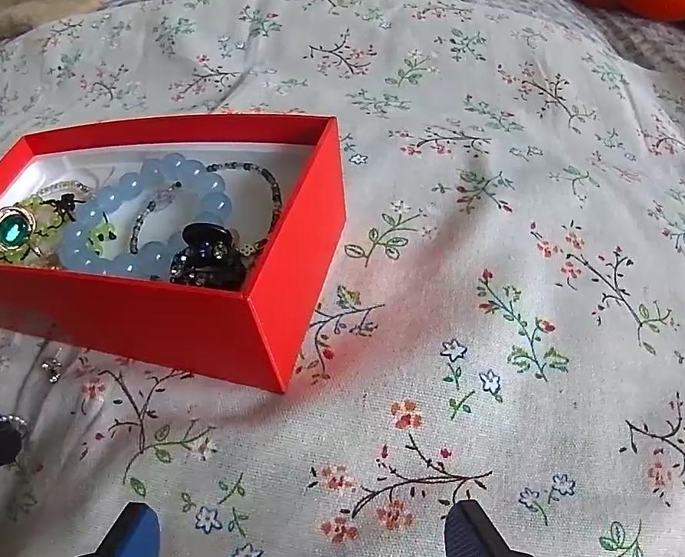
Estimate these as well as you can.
From the lens, the box at [147, 322] is about 14.6 centimetres away.
From the lens, the spot at [385, 306] is about 19.2 centimetres away.
From the lens, the spot at [455, 435] is about 15.4 centimetres away.
